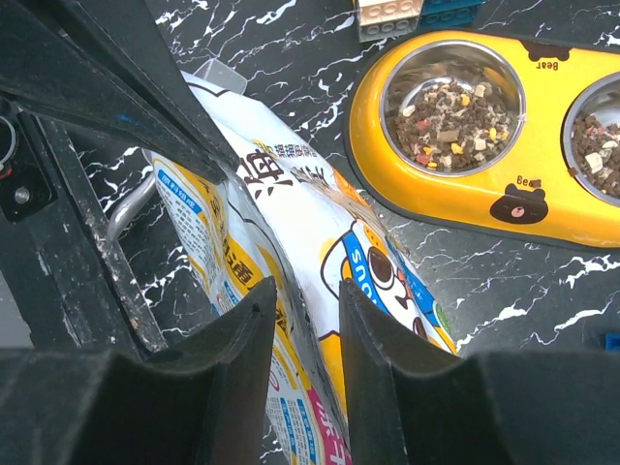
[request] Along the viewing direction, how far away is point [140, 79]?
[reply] about 10.9 centimeters
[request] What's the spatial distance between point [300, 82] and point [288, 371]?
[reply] about 34.2 centimeters
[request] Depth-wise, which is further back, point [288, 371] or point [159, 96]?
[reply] point [288, 371]
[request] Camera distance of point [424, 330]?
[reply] about 23.1 centimeters
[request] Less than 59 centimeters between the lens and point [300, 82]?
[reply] yes
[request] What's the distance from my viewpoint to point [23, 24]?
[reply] about 8.4 centimeters
